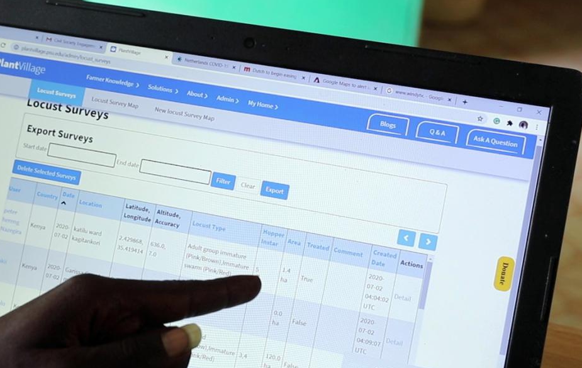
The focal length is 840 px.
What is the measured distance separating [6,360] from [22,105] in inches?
10.1

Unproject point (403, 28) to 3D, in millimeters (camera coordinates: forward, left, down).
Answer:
(2330, -305, -423)

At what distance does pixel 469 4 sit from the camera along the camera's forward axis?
3207mm

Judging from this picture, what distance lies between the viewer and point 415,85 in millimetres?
616

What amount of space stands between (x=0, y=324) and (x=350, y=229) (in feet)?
0.84

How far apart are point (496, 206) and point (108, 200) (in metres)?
0.29

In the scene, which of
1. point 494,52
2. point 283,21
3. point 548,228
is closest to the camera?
point 548,228

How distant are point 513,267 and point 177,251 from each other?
0.24m

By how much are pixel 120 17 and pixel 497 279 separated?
34cm

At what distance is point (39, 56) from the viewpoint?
2.15 ft

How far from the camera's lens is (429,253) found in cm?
61

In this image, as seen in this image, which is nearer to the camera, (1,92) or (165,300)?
(165,300)

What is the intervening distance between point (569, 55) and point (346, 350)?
272 centimetres

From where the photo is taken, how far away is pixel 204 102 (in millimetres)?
639

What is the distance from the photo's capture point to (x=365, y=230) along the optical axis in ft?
2.01

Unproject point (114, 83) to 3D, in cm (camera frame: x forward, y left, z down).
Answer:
(65, 14, -8)

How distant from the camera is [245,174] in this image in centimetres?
63

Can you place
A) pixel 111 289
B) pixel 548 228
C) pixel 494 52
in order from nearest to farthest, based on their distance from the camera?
pixel 111 289
pixel 548 228
pixel 494 52

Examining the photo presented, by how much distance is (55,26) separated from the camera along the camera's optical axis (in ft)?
2.15

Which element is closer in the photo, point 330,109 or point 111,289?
point 111,289

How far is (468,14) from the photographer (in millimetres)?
3234

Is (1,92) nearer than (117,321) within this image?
No

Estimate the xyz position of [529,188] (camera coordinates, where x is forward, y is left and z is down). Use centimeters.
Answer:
(60, -16, 0)
